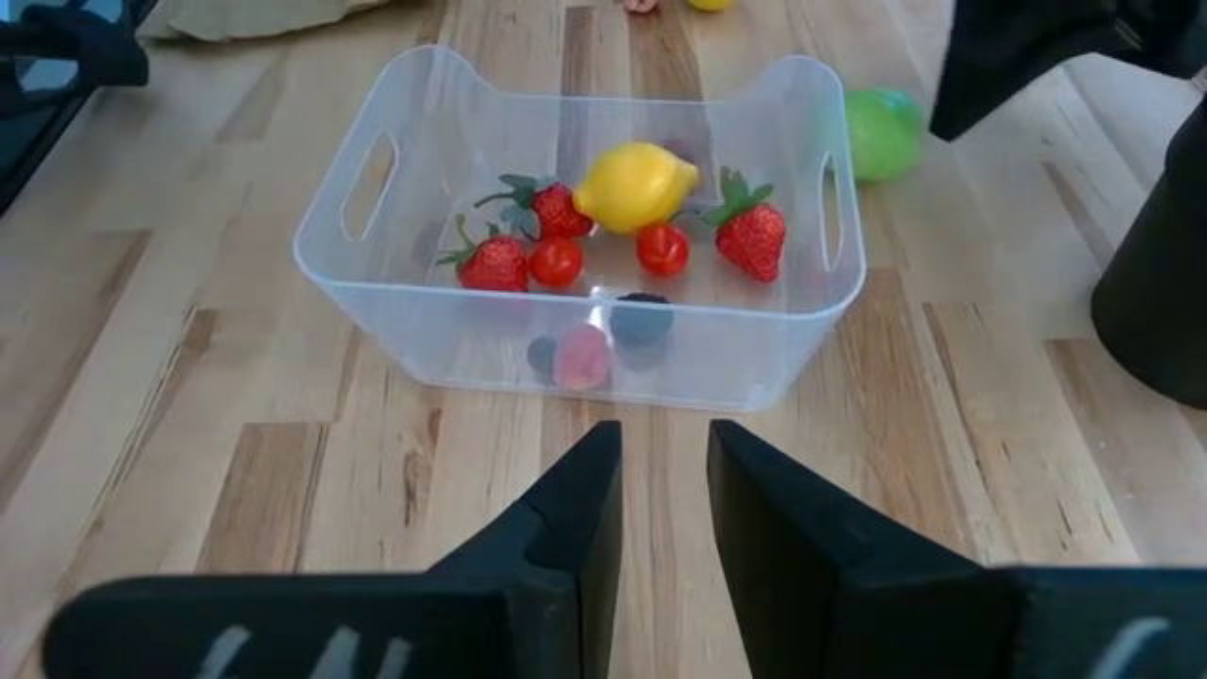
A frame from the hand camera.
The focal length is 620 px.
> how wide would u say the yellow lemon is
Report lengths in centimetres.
Approx. 4.4 cm
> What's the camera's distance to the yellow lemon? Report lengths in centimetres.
Approx. 27.6 cm
